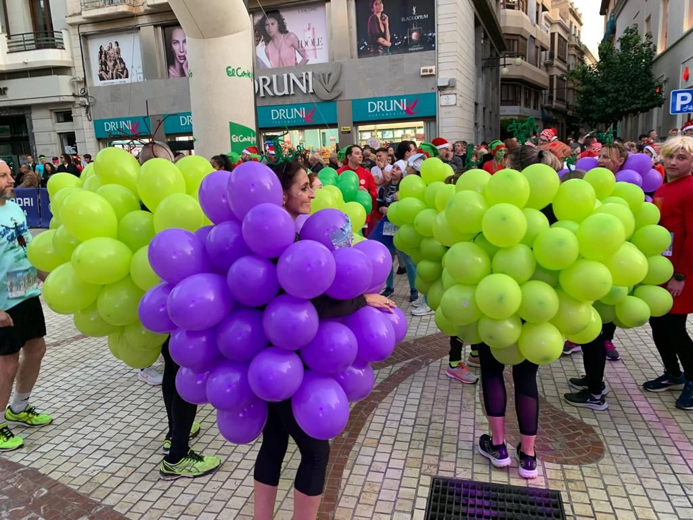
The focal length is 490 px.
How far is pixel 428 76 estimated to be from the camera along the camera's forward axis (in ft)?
53.4

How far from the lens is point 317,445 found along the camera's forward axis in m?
2.14

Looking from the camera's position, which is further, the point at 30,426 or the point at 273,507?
the point at 30,426

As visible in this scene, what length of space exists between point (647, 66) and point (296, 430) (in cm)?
2447

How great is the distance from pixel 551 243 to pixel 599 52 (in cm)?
2530

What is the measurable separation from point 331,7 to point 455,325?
641 inches

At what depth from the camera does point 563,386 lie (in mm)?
4078

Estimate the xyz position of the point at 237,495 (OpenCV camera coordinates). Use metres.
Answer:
(-0.63, 1.37, 2.87)

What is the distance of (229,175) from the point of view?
2.15m

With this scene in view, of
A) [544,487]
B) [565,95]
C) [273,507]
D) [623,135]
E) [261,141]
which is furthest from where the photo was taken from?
[565,95]

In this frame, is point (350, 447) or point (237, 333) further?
point (350, 447)

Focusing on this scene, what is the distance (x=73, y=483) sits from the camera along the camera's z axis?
9.98ft

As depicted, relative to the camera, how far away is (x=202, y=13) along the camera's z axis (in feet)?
19.2

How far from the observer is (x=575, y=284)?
2.47 metres

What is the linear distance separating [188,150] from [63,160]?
16.6 feet

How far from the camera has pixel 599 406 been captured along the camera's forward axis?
12.0ft

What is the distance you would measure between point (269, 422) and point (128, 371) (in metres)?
3.07

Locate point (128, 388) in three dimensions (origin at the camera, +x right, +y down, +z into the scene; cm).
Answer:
(-194, 114, 438)

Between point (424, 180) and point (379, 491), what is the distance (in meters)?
2.38

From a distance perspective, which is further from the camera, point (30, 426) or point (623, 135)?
point (623, 135)

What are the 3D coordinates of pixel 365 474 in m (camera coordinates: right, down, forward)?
(0.12, 1.31, 3.01)

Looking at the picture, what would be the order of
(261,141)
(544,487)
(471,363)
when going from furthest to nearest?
(261,141)
(471,363)
(544,487)

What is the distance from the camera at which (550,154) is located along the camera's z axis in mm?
3193
